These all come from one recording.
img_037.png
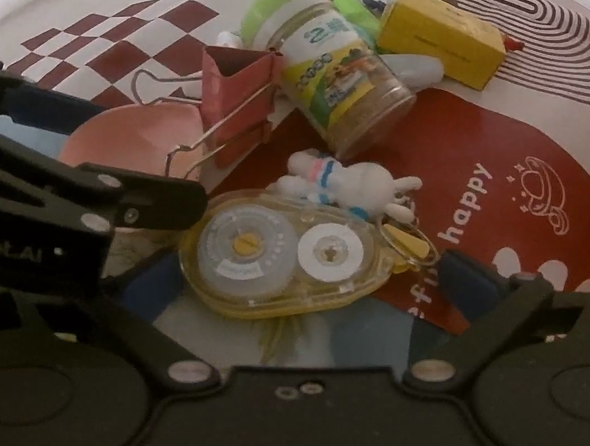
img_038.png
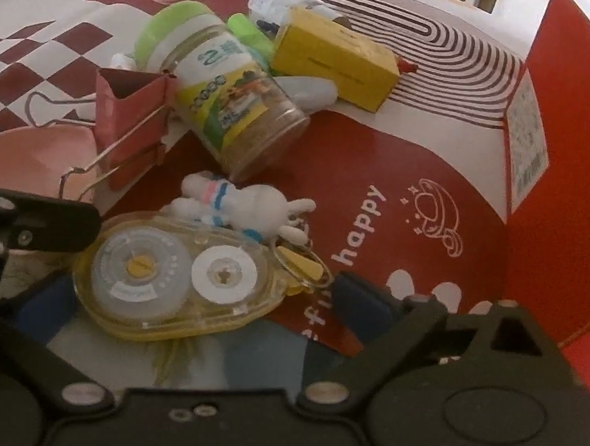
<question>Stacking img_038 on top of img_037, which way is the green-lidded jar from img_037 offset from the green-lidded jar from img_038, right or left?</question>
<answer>right</answer>
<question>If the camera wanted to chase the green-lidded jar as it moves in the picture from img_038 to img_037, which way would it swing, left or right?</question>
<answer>right</answer>
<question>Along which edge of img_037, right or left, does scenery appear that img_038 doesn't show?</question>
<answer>left</answer>
